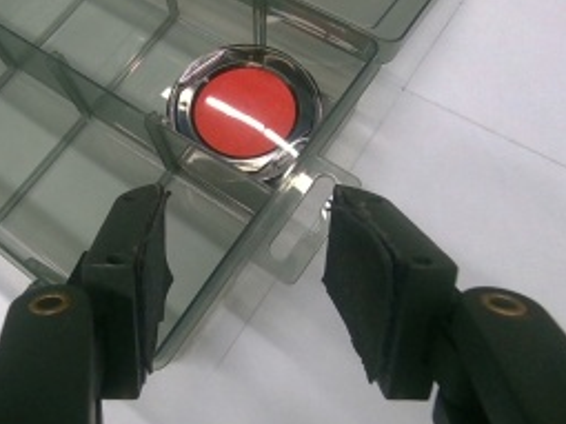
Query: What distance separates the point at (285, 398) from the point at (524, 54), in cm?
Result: Close to 17.0cm.
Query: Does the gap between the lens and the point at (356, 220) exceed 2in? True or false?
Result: true
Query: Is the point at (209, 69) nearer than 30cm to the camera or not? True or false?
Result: true
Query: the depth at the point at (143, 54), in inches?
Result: It's roughly 8.4in from the lens.
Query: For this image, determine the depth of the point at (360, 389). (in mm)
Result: Around 171mm.
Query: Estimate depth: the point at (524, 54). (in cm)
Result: 21.7cm.
